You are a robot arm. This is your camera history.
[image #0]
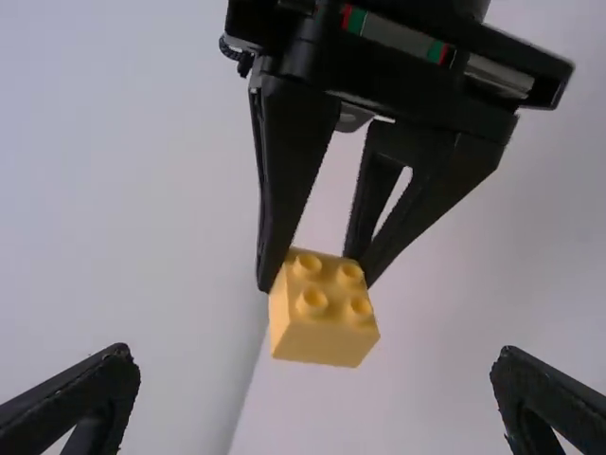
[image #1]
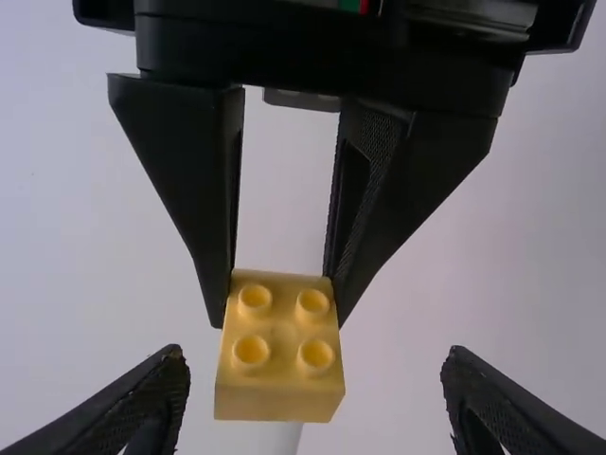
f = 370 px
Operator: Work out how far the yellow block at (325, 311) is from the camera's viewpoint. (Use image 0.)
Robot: 11.4 cm
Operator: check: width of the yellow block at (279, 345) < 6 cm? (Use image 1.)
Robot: Yes
